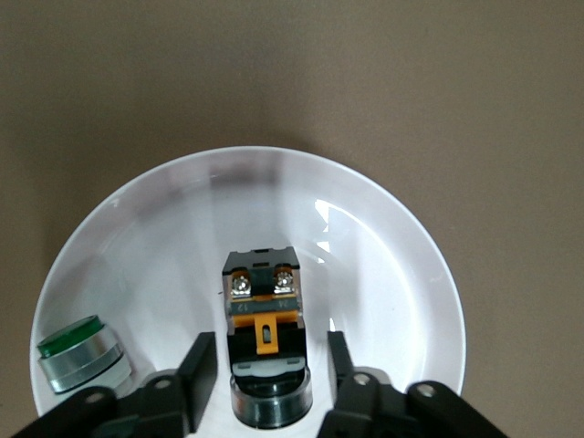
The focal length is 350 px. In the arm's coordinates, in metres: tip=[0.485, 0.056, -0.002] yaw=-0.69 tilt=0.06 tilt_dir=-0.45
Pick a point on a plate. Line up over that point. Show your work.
Plate: at (140, 264)
Where the gripper would land: (270, 349)
Error right in the image ~ -0.056 m
Error up in the image ~ 0.042 m
Image right, in the arm's axes = (cos(yaw), sin(yaw)) = (cos(-0.69), sin(-0.69)) = (0.771, -0.637)
Image up, in the arm's axes = (-sin(yaw), cos(yaw)) = (0.637, 0.771)
Move = error right * image right + error up * image up = -0.056 * (0.771, -0.637) + 0.042 * (0.637, 0.771) = (-0.016, 0.068) m
New position = tip + move = (0.485, 0.056) + (-0.016, 0.068) = (0.469, 0.124) m
Length of the move = sqrt((-0.016)**2 + 0.068**2) = 0.070 m
Lined up before moving (within 0.02 m)? 0.070 >= 0.02, so no
